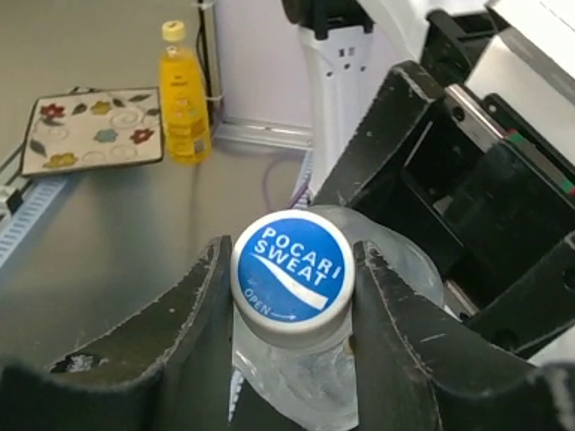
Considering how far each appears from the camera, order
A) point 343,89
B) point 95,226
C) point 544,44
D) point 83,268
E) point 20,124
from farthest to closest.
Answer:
point 20,124 > point 95,226 > point 83,268 > point 343,89 > point 544,44

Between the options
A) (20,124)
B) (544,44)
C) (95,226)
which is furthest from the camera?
(20,124)

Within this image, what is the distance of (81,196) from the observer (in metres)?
0.878

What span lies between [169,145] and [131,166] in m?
0.071

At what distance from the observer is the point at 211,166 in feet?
3.032

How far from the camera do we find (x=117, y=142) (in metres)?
0.941

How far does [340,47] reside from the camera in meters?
0.536

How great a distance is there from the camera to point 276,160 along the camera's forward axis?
93.5 cm

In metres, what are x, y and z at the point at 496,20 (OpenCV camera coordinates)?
(0.062, -0.058, 0.169)

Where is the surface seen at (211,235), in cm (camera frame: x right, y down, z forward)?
(-10.4, 2.7, 81.7)

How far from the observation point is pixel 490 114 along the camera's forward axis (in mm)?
203

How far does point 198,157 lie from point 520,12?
78.8 cm

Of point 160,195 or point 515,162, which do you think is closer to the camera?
point 515,162

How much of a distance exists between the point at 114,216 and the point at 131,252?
3.08 inches

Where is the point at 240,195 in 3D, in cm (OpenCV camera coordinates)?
(-7.0, -3.1, 87.7)

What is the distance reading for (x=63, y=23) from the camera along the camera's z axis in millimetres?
1005

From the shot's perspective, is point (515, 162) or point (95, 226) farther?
point (95, 226)

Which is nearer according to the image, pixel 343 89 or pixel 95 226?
pixel 343 89

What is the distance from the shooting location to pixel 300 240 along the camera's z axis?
0.464 feet

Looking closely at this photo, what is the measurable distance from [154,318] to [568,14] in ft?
0.430

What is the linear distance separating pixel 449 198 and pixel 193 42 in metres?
0.756

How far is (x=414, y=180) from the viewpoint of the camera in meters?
0.235

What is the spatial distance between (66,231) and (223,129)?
30.5 cm
